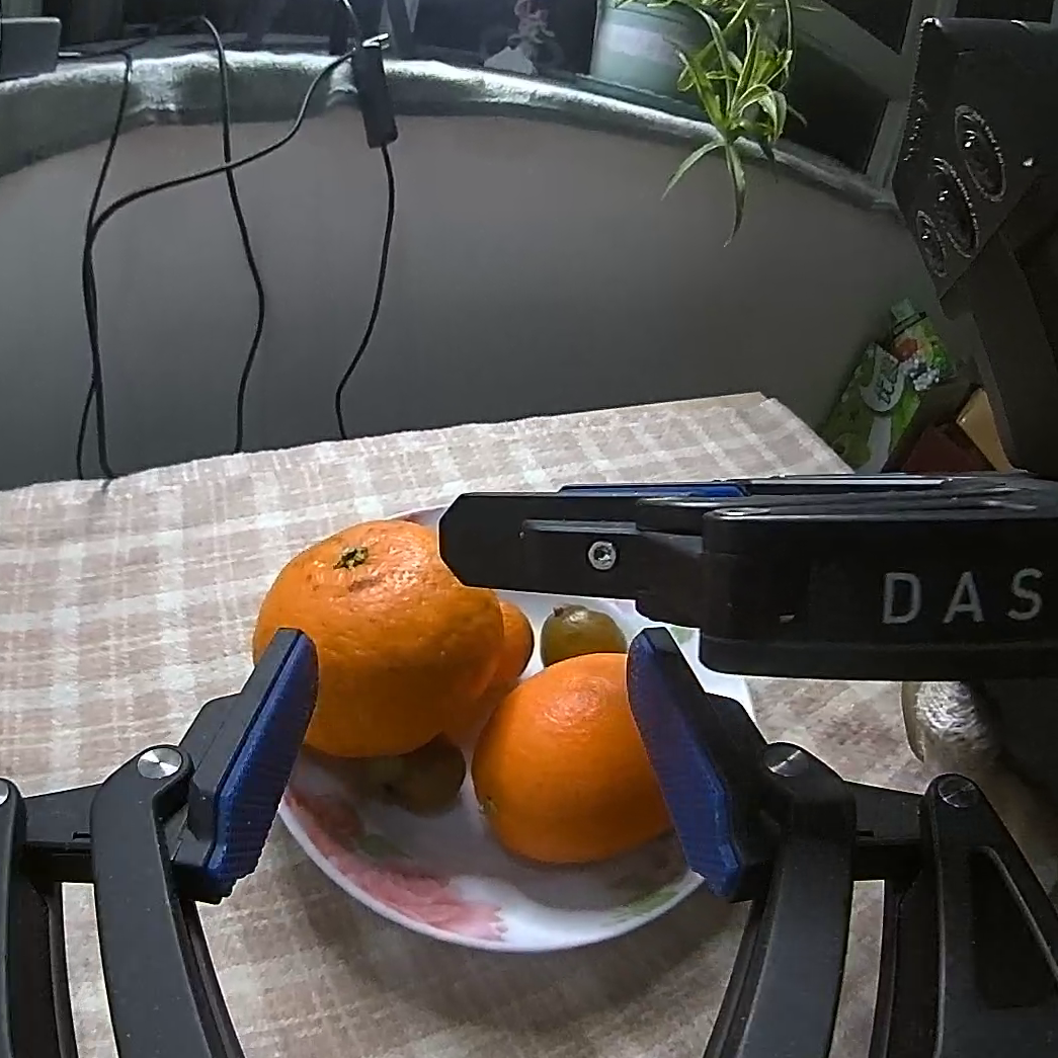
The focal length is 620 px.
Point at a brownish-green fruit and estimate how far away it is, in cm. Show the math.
Location: (579, 631)
Edge pixels: (540, 639), (616, 624)
Size in the image = sqrt((616 - 540)^2 + (639 - 624)^2) = 77 px
Real size: about 3.0 cm
Distance = focal length * real size / size in the image = 620 * 3.0 / 77 = 24.2 cm
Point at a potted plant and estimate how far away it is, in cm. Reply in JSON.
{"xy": [688, 38], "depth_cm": 41.3}
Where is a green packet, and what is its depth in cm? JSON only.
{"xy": [888, 382], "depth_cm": 70.6}
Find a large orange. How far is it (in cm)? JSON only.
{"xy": [380, 636], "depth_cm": 15.3}
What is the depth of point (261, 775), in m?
0.084
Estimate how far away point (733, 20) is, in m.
0.347
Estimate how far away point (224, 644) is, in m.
0.231
